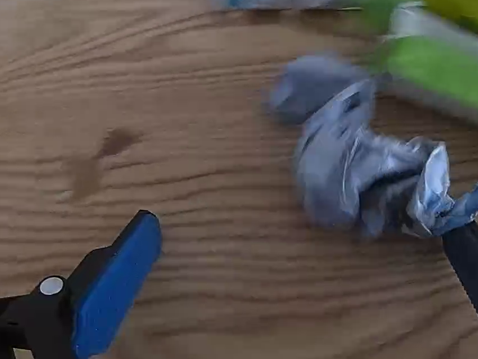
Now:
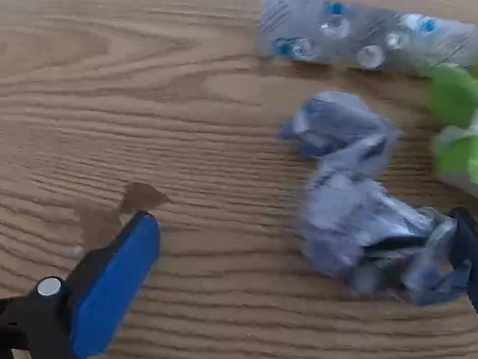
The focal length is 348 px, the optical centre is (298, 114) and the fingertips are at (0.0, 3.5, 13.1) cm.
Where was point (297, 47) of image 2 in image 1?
out of view
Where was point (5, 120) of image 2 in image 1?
out of view
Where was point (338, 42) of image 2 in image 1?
out of view
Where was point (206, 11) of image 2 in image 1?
out of view
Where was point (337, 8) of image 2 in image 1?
out of view
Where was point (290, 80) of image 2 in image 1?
[251, 27]
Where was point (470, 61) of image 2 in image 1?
out of view
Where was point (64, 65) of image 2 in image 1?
[47, 49]
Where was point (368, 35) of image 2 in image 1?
out of view
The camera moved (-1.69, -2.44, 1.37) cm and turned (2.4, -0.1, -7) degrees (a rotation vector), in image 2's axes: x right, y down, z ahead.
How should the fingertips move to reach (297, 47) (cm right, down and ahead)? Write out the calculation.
Same point in image 1: out of view, so can't triangulate
Estimated depth ~ 15.7 cm
Right of the camera = (x - centre x) * depth / focal length = (297 - 298) * 15.7 / 348 = 0.0 cm
Down from the camera = (y - centre y) * depth / focal length = (47 - 114) * 15.7 / 348 = -3.0 cm
From the fingertips = (right, down, depth) - fingertips = (0.0, -3.0, 15.7) - (0.0, 3.5, 13.1) = (0.0, -6.5, 2.6) cm
Is that point where the fingertips would close? no
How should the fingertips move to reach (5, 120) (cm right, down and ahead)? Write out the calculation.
Same point in image 1: out of view, so can't triangulate
Estimated depth ~ 13.7 cm
Right of the camera ~ -15.7 cm
Down from the camera ~ 0.3 cm
From the fingertips = (right, down, depth) - fingertips = (-15.7, 0.3, 13.7) - (0.0, 3.5, 13.1) = (-15.7, -3.2, 0.6) cm
Is that point where the fingertips would close? no
